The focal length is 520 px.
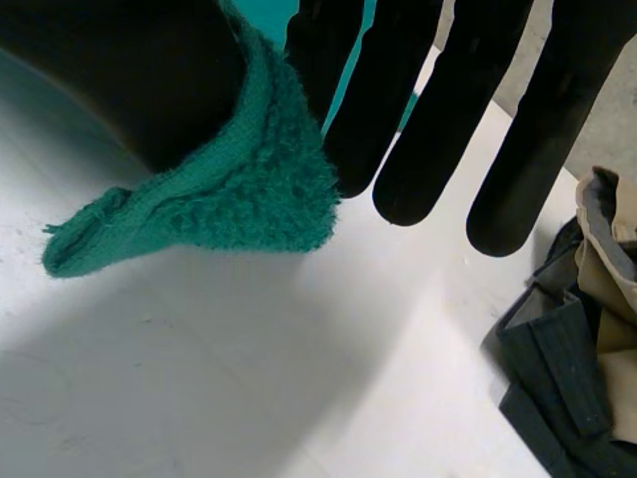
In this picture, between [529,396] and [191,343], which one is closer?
[191,343]

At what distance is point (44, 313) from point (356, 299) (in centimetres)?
12.5

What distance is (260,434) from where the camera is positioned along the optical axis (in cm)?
16.6

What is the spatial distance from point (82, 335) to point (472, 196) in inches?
11.43

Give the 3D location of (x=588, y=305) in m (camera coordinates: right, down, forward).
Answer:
(0.143, 0.035, 0.270)

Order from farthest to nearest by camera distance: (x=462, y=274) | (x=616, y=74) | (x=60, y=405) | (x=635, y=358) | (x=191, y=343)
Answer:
1. (x=616, y=74)
2. (x=462, y=274)
3. (x=635, y=358)
4. (x=191, y=343)
5. (x=60, y=405)

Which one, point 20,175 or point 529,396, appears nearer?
point 20,175

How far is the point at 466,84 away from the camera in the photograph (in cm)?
12.7

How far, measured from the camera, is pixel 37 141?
195 mm

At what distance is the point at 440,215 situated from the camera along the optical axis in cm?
32.9

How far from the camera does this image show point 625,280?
0.225 m

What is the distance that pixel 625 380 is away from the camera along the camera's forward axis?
229 mm

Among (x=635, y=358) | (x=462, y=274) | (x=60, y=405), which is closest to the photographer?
(x=60, y=405)

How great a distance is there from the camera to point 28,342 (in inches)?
5.79

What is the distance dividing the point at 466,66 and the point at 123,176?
13.8cm

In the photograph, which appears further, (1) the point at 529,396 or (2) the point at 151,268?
(1) the point at 529,396

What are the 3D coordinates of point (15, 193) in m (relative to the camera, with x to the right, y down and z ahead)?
(-0.100, -0.015, 0.175)

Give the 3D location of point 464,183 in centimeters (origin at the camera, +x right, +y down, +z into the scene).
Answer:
(10.9, -4.1, 38.5)

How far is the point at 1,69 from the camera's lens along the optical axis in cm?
20.8

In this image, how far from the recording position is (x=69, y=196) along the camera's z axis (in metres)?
0.186

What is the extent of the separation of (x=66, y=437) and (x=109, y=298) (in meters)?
0.046

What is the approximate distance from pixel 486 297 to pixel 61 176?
0.732 ft

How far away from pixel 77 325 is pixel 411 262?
0.555ft
